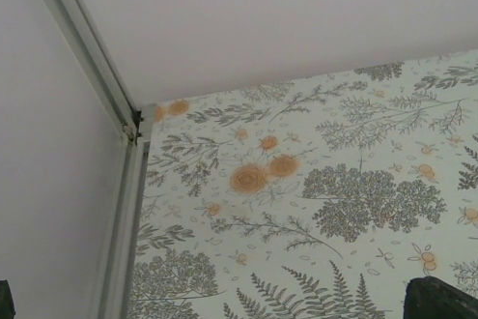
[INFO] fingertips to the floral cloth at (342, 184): 36.1 centimeters
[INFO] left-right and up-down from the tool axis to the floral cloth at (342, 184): right by 14.2 centimeters / down by 13.8 centimeters
